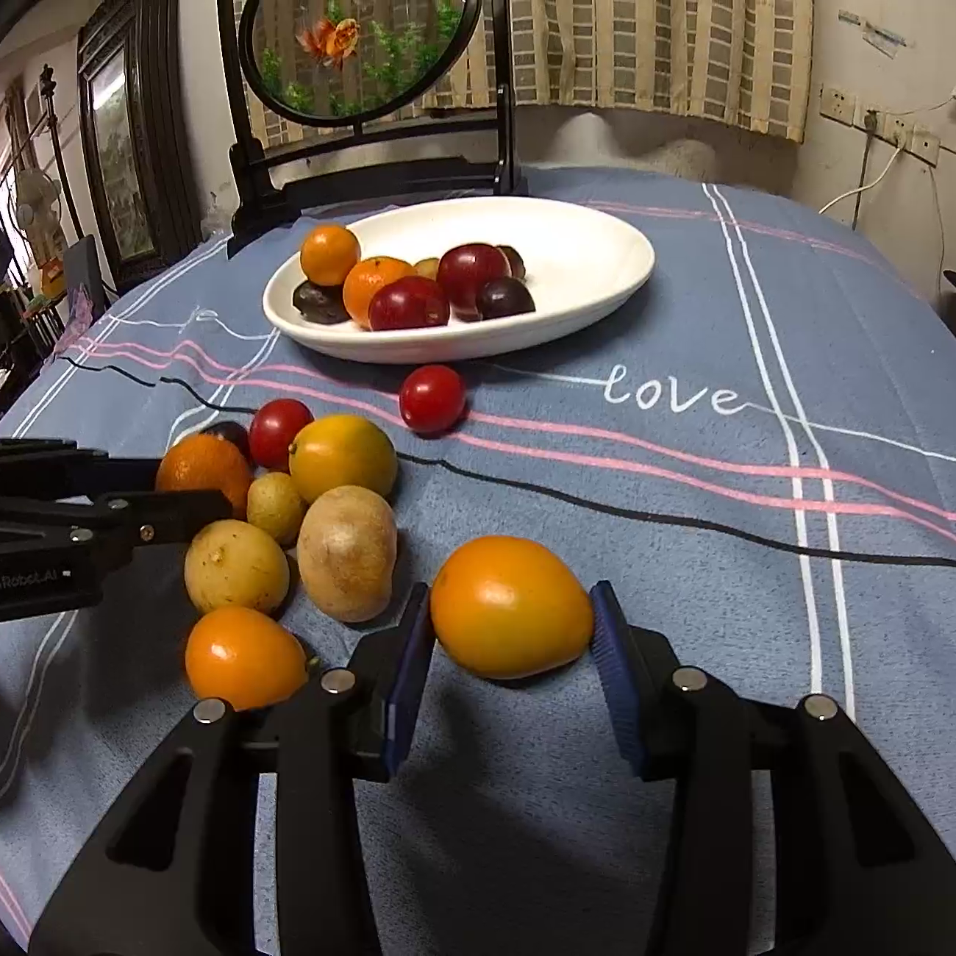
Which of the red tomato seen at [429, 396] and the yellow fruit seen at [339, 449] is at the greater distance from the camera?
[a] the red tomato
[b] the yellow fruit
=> a
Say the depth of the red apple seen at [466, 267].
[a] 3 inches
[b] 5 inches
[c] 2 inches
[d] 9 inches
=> d
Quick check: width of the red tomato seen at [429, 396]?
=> 1 inch
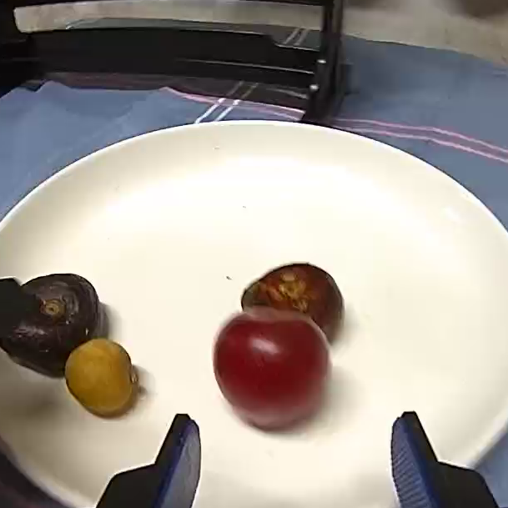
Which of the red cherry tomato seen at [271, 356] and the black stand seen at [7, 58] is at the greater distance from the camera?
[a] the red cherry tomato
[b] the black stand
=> b
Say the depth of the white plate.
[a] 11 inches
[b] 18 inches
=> a
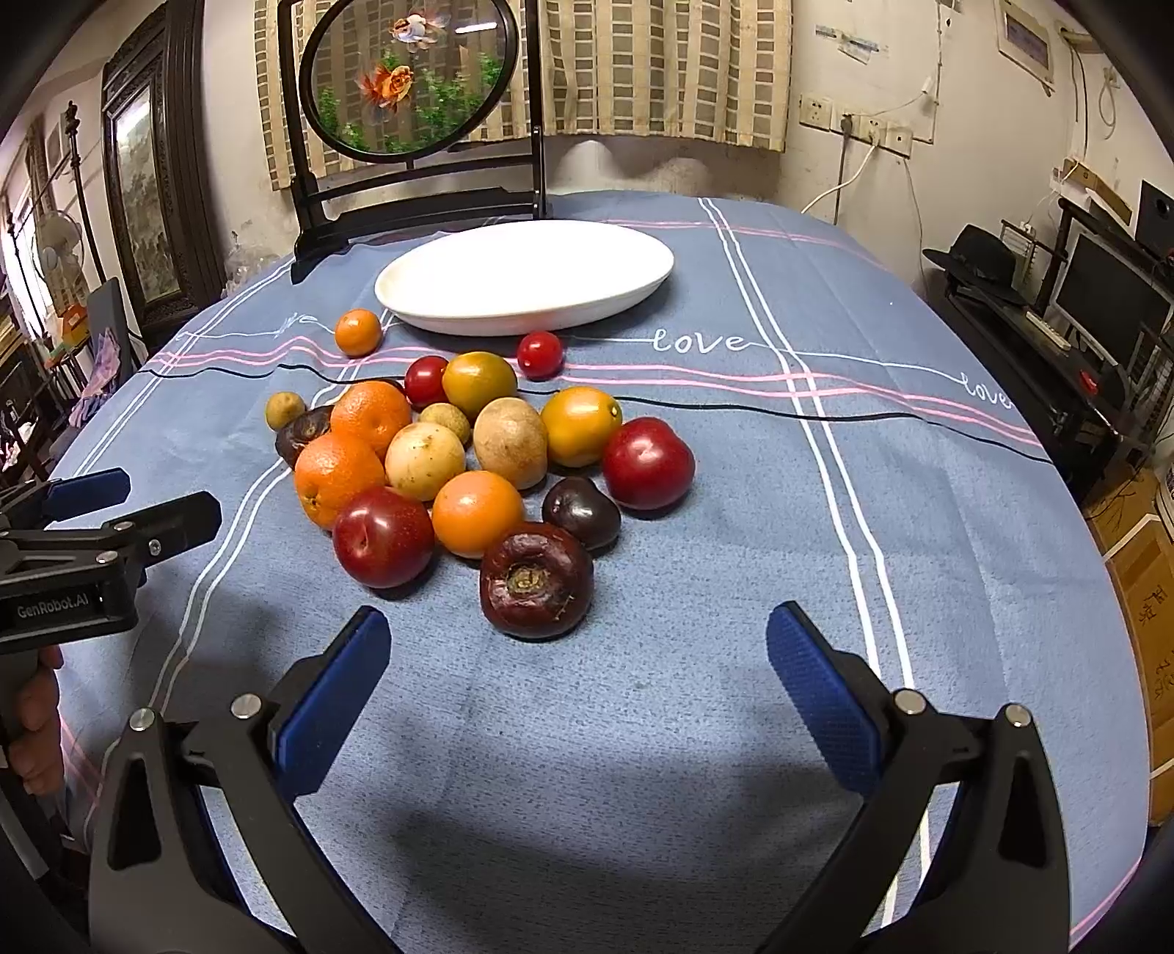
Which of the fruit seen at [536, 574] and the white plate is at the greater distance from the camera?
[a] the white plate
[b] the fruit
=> a
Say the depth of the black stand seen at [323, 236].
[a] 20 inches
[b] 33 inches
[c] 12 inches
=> a
